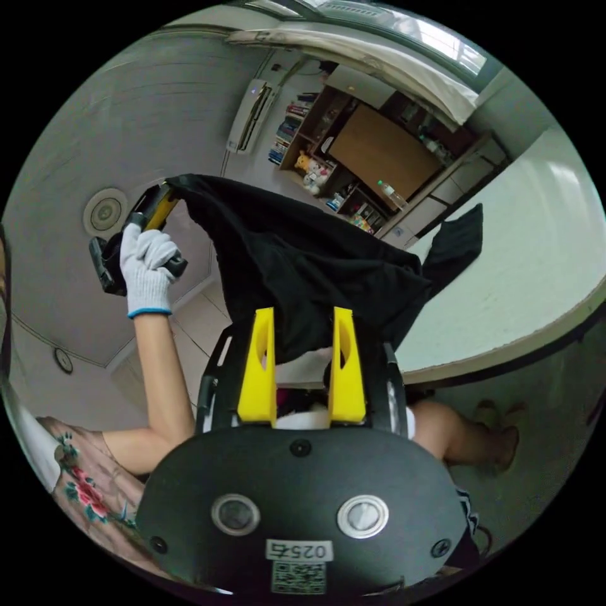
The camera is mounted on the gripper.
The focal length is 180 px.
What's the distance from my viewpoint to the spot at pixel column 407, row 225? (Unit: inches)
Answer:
43.1 inches
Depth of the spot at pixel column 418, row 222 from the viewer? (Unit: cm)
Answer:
103.4 centimetres
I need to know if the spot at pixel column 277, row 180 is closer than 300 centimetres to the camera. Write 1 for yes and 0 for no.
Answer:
1
